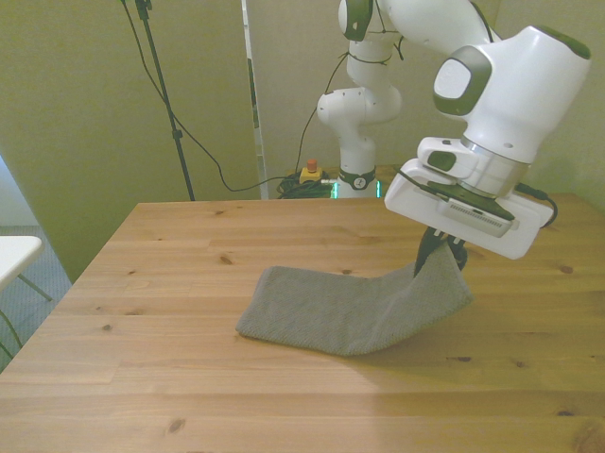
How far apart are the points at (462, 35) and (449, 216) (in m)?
0.323
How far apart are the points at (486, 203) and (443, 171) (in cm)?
7.4
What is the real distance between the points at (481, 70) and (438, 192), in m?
0.152
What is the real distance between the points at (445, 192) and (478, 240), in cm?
8.1
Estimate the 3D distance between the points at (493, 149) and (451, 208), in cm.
9.5
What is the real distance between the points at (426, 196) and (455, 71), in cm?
16.1
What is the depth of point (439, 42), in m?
0.627
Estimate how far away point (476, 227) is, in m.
0.496
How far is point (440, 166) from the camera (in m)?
0.463
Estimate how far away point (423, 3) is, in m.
0.594
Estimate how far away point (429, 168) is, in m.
0.475
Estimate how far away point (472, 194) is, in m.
0.467
